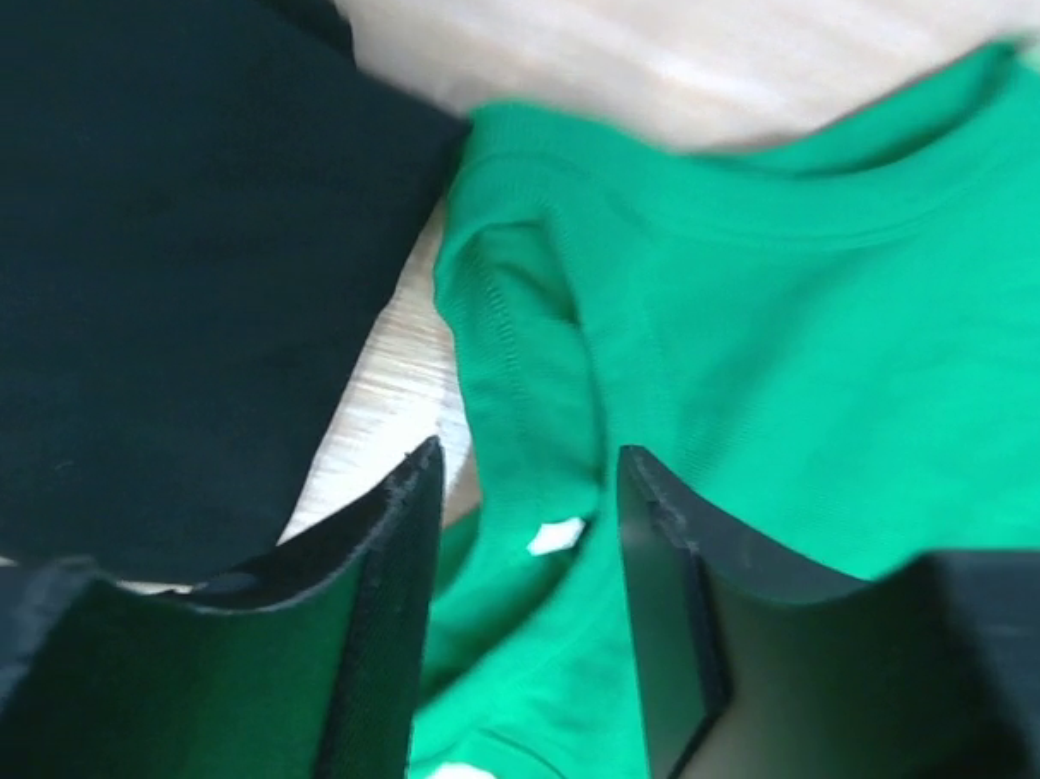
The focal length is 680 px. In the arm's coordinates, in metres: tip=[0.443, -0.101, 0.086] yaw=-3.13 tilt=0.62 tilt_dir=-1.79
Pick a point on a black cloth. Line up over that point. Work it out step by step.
Black cloth: pixel (218, 196)
Where the gripper would land: (502, 374)
Offset right in the picture: about -0.071 m
Offset up in the picture: about 0.055 m
Picture right, in the arm's axes = (cos(yaw), sin(yaw)) = (cos(-3.13), sin(-3.13)) = (-1.000, -0.012)
Picture up, in the arm's axes = (-sin(yaw), cos(yaw)) = (0.012, -1.000)
Move = offset right * picture right + offset up * picture up = -0.071 * (-1.000, -0.012) + 0.055 * (0.012, -1.000) = (0.072, -0.054) m
Goal = tip + move = (0.443, -0.101) + (0.072, -0.054) = (0.515, -0.155) m
Length of the move = sqrt(0.072^2 + (-0.054)^2) = 0.090 m
Lined up before moving (within 0.02 m)? 0.090 >= 0.02, so no
